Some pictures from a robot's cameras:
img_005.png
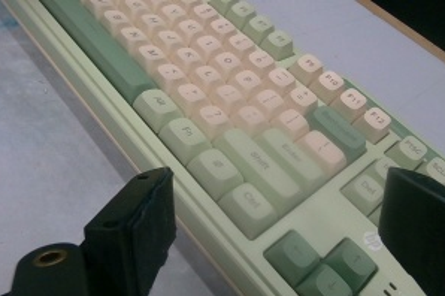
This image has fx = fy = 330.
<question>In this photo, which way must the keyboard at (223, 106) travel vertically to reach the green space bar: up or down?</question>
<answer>Up</answer>
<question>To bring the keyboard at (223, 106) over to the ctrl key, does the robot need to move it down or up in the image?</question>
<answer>Down</answer>
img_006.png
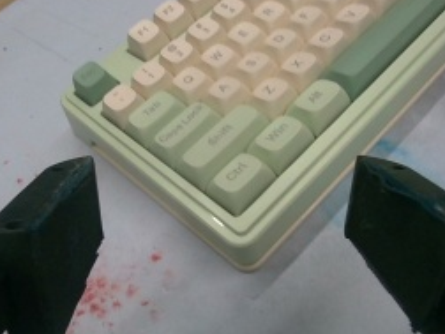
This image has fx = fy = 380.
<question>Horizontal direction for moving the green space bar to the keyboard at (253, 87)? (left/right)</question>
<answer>Left</answer>
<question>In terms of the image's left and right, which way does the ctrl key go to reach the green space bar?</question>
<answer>Right</answer>
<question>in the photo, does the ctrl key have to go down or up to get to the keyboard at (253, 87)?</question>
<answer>Up</answer>
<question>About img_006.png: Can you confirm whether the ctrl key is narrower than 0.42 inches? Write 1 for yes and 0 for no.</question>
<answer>0</answer>
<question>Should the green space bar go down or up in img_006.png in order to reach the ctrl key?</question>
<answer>Down</answer>
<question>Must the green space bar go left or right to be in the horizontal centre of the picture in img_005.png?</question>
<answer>Right</answer>
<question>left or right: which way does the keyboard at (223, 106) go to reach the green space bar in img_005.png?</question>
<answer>Left</answer>
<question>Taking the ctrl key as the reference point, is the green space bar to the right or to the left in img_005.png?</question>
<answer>Left</answer>
